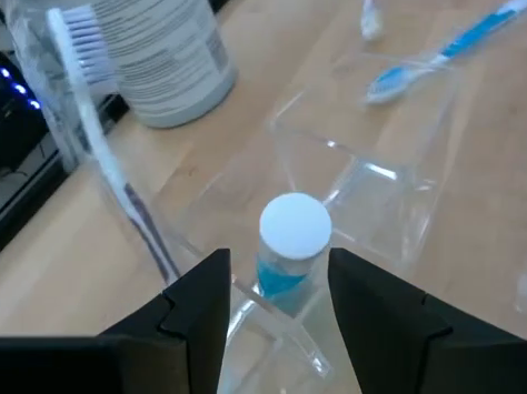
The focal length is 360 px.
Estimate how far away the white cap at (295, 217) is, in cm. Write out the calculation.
Actual size ≈ 2.3 cm
Edge pixels: (295, 193), (295, 259)
Size in the image = 259 − 193 = 66 px
Distance from the camera = focal length × actual size / size in the image = 360 × 2.3 / 66 = 12.5 cm
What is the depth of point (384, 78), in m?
0.28
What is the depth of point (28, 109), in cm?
219.0
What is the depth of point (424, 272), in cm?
18.2
